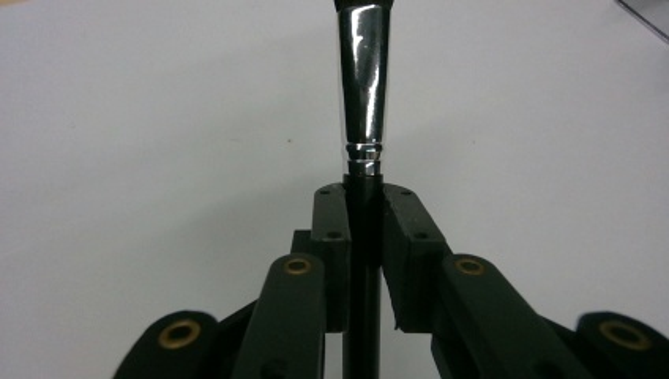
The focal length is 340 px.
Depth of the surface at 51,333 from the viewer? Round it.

The depth is 14 centimetres.

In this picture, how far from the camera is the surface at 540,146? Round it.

Its depth is about 19 centimetres.

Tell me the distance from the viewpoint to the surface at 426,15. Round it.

Depth: 23 centimetres.

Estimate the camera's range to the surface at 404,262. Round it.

It's 7 centimetres away.

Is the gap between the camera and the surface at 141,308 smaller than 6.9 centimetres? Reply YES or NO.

NO.

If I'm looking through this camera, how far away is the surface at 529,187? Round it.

Around 18 centimetres.

